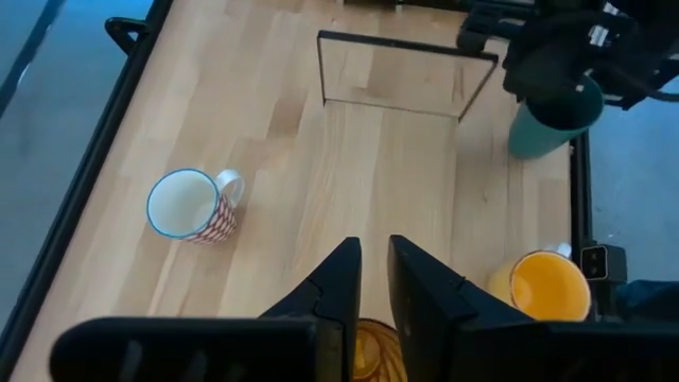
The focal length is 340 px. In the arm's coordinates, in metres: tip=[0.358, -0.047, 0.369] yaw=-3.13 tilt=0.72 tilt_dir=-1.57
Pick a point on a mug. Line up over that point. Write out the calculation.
Mug: at (189, 207)
Where the gripper would land: (349, 309)
Offset right in the image ≈ -0.203 m
Offset up in the image ≈ 0.118 m
Image right, in the arm's axes = (cos(yaw), sin(yaw)) = (cos(-3.13), sin(-3.13)) = (-1.000, -0.012)
Image up, in the arm's axes = (-sin(yaw), cos(yaw)) = (0.012, -1.000)
Move = offset right × image right + offset up × image up = -0.203 × (-1.000, -0.012) + 0.118 × (0.012, -1.000) = (0.204, -0.116) m
Goal = tip + move = (0.358, -0.047) + (0.204, -0.116) = (0.562, -0.163) m
Length of the move = √(0.204² + (-0.116)²) = 0.235 m
Already lined up (within 0.02 m)? 0.235 ≥ 0.02, so no
